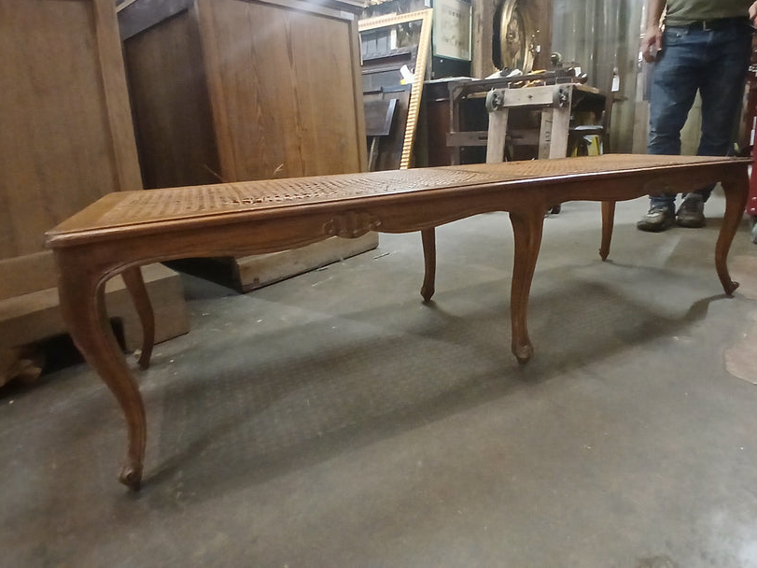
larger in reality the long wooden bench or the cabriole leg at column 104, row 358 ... The long wooden bench.
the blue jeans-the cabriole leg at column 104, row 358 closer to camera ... The cabriole leg.
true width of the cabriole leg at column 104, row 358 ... 0.2 ft.
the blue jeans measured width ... 1.5 ft.
